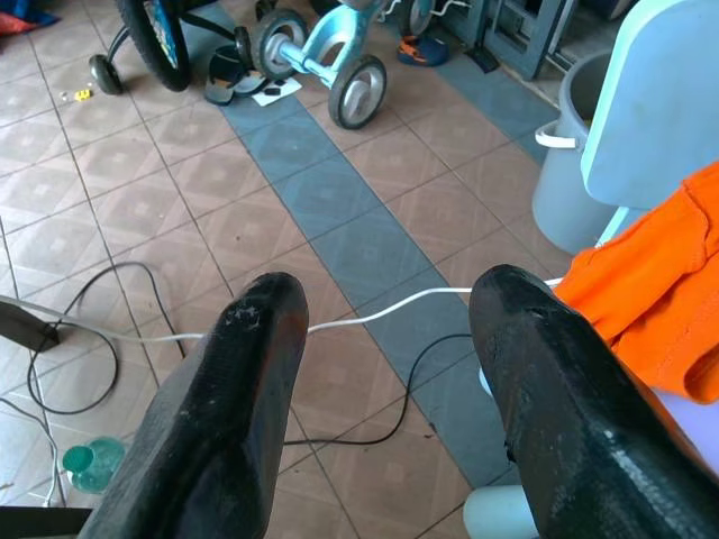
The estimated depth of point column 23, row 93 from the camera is 128cm.
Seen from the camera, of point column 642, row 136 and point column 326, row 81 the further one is point column 326, row 81.
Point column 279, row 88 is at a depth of 124cm.
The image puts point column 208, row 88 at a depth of 121cm.
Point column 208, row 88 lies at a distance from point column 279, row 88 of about 18cm.
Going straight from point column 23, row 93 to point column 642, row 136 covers 153cm.
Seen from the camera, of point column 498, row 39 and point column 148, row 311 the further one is point column 498, row 39.
